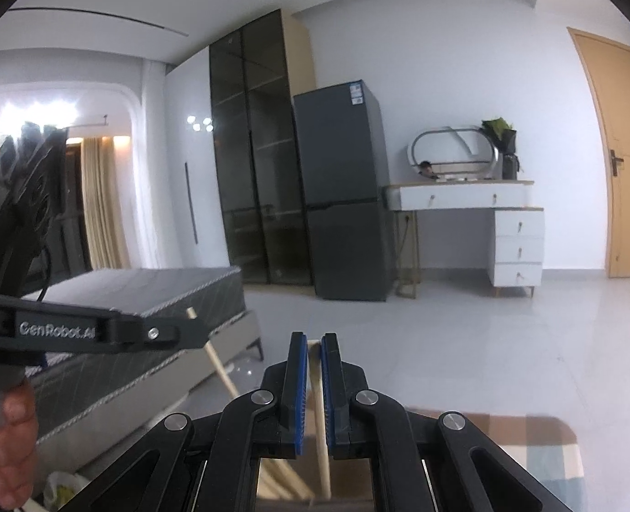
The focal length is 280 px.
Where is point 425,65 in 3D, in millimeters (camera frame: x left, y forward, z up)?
(-840, 1670, 1461)

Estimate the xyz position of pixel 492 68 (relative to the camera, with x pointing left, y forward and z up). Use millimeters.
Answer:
(-1321, 1443, 1422)

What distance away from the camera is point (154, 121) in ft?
7.32

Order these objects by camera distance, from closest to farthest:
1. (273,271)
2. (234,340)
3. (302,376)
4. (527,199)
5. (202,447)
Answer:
1. (202,447)
2. (302,376)
3. (234,340)
4. (527,199)
5. (273,271)

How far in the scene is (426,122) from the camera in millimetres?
1797

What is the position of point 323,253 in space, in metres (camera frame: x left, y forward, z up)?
(-0.057, 1.808, 0.017)

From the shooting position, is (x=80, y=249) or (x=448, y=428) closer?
(x=448, y=428)

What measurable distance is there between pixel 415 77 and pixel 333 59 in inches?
28.02

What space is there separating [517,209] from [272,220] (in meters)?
1.64

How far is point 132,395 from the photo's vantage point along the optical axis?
24.42 inches

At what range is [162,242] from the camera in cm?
243.7

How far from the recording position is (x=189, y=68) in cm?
207.3

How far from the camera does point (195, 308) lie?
912mm

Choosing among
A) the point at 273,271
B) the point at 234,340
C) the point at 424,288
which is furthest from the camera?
the point at 273,271

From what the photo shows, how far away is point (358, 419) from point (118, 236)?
463.6cm

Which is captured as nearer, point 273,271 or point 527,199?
point 527,199

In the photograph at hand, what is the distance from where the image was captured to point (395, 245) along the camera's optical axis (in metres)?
1.94

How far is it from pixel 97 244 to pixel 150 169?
2042mm

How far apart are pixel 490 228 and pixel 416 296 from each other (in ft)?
2.22

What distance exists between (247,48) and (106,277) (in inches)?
78.75

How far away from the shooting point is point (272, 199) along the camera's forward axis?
1990 mm

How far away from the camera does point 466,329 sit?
1237mm

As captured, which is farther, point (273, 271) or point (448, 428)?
point (273, 271)
